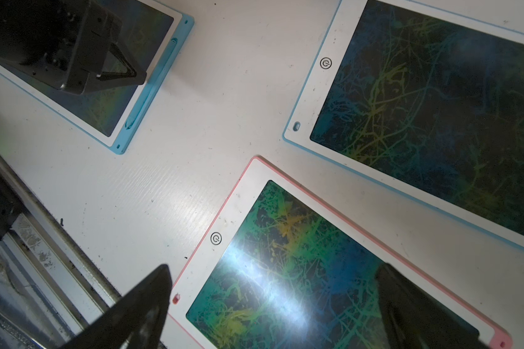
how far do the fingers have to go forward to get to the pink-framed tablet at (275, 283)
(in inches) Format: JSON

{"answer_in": 3.0}

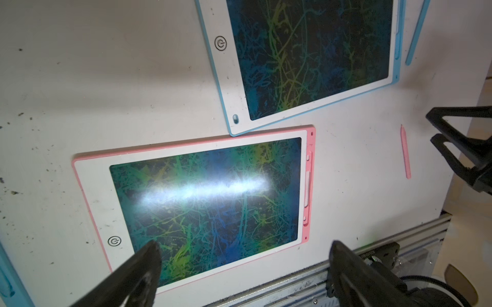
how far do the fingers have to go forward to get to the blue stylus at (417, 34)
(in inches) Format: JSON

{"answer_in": 10.2}

